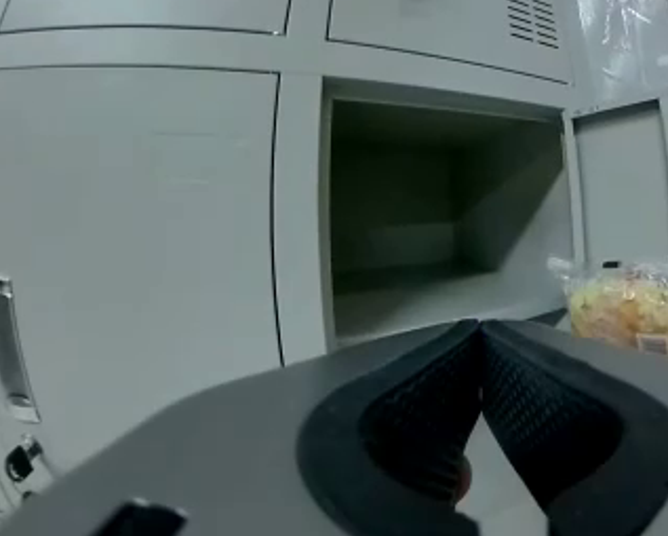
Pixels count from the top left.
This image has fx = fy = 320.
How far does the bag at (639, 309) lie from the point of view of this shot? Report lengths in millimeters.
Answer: Its depth is about 122mm.
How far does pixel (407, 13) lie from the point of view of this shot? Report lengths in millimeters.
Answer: Its depth is about 202mm.
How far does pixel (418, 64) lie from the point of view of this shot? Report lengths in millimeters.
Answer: Its depth is about 209mm.
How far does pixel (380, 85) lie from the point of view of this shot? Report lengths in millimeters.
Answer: Its depth is about 214mm.
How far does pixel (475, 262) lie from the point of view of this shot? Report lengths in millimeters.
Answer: Its depth is about 568mm.
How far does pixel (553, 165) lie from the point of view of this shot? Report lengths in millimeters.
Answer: Its depth is about 315mm.
